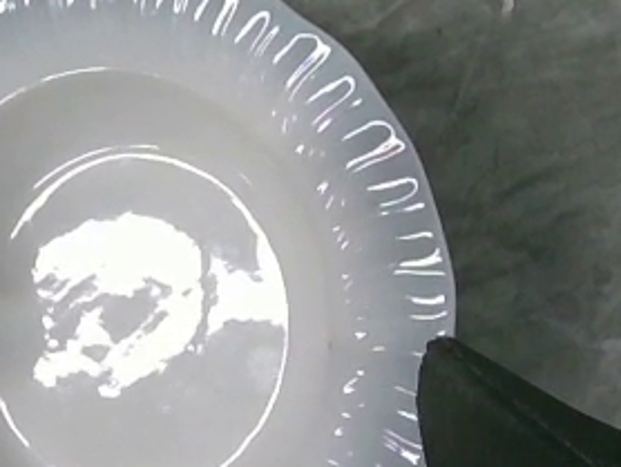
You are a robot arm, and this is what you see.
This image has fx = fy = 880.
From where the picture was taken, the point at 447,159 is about 28cm away.
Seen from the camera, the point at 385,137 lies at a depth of 22cm.
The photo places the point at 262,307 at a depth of 27cm.
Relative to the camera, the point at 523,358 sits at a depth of 27cm.
